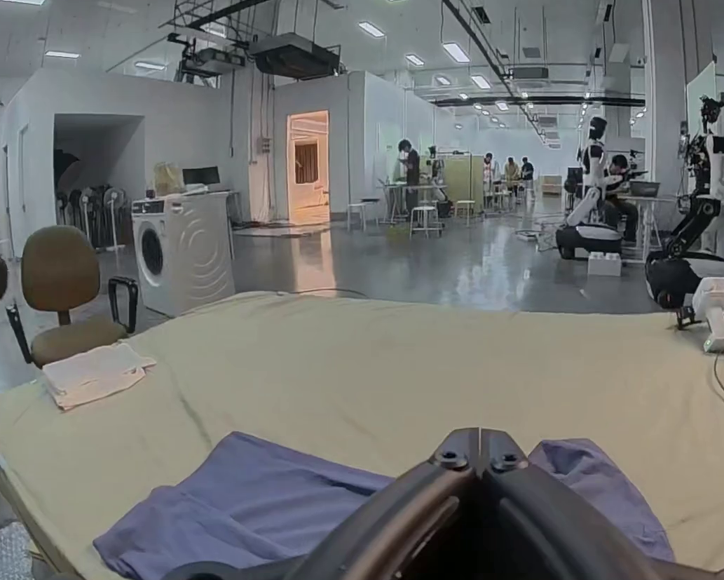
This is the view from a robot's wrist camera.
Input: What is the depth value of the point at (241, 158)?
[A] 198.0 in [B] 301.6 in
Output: B
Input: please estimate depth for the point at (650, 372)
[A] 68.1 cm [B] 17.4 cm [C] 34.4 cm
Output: A
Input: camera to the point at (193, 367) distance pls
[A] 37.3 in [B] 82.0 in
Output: A
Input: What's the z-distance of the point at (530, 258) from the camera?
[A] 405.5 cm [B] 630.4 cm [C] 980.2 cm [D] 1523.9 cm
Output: A
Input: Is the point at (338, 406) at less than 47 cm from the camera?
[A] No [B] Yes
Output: A
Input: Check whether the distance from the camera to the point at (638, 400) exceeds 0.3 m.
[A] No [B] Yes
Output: B
